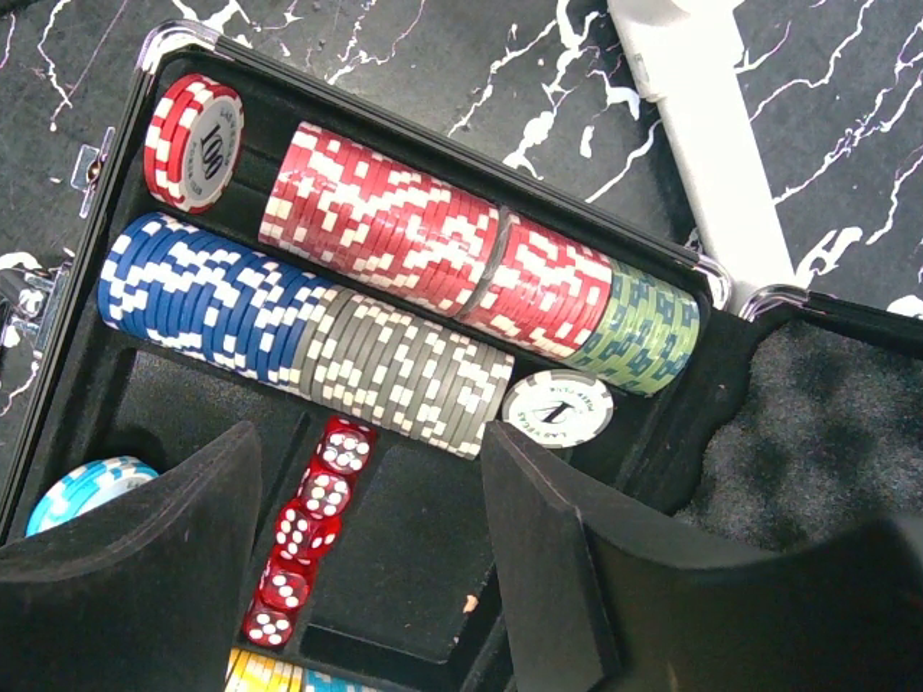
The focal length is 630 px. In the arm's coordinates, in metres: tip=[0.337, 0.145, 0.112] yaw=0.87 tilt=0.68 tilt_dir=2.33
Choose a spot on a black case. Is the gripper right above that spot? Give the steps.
Black case: at (130, 400)
Spot straight below the gripper: (358, 383)
Gap right in the picture ≈ -0.081 m
Gap up in the picture ≈ -0.014 m
Picture right, in the arm's axes = (cos(yaw), sin(yaw)) = (cos(0.87), sin(0.87)) = (0.645, 0.764)
Picture up, in the arm's axes = (-sin(yaw), cos(yaw)) = (-0.764, 0.645)
Move = gap right × picture right + gap up × picture up = -0.081 × (0.645, 0.764) + (-0.014) × (-0.764, 0.645) = (-0.042, -0.071) m
Target = tip + move = (0.337, 0.145) + (-0.042, -0.071) = (0.295, 0.074) m
Length of the move = √((-0.042)² + (-0.071)²) = 0.082 m
Lined up (within 0.02 m)? 0.082 ≥ 0.02, so no
